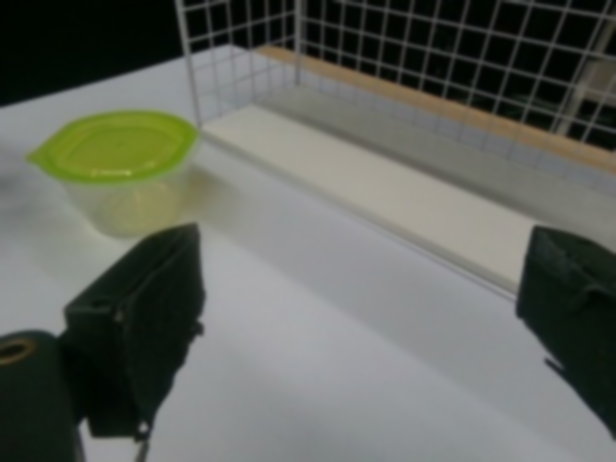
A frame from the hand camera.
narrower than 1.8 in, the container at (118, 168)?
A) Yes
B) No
B
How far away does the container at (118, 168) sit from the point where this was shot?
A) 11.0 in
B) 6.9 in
A
